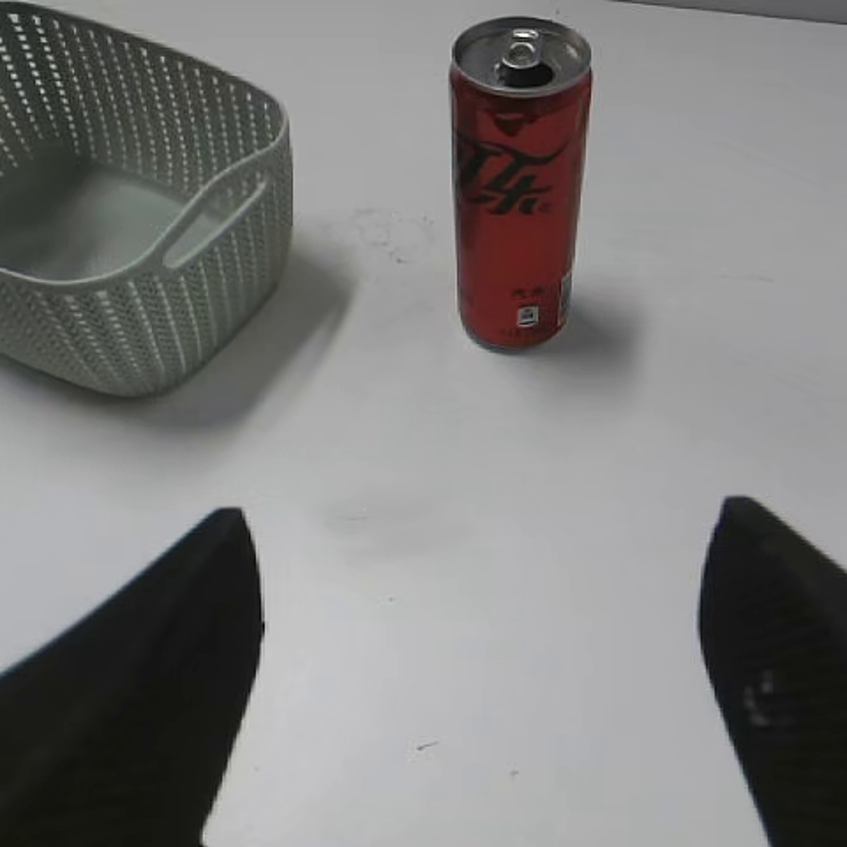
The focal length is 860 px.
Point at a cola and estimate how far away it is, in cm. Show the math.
Location: (521, 186)
Opposite edges: (452, 183), (581, 183)
Size in pixels = 581 - 452 = 129 px
Physical size: about 5.3 cm
Depth = focal length * physical size / size in pixels = 860 * 5.3 / 129 = 35.3 cm
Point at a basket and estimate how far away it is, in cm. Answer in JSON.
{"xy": [122, 300], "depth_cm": 34.7}
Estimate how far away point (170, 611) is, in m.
0.089
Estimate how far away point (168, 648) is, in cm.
8.8
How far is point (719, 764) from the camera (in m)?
0.300
